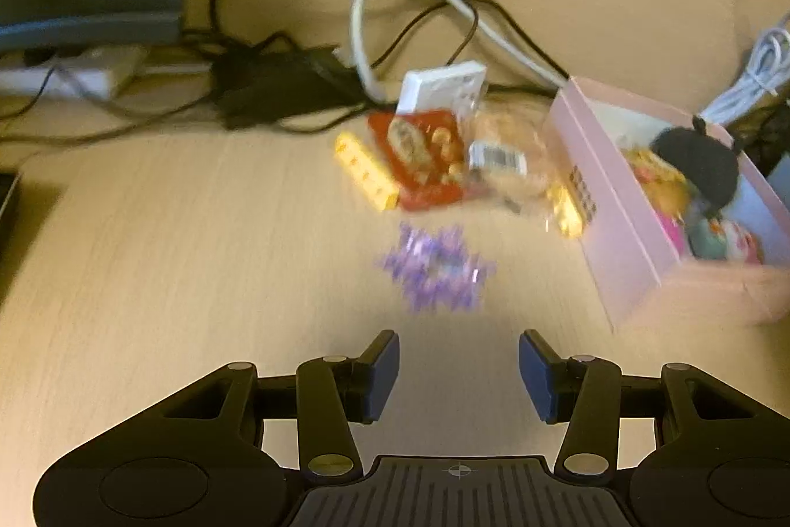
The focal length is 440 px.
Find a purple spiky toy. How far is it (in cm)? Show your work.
Position in the image: (435, 266)
Edges: (380, 264), (490, 274)
Apparent span = sqrt((490 - 380)**2 + (274 - 264)**2) = 110 px
Physical span ~ 6.2 cm
Distance = focal length * physical span / apparent span = 440 * 6.2 / 110 = 24.8 cm
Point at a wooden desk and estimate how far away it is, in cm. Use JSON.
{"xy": [166, 257], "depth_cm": 18.7}
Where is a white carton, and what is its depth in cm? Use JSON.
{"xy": [441, 86], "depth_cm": 30.1}
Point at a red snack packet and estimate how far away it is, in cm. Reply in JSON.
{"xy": [421, 153], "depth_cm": 27.3}
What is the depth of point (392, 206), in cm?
25.8
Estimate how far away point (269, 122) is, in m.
0.277
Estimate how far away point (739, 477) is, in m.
0.050
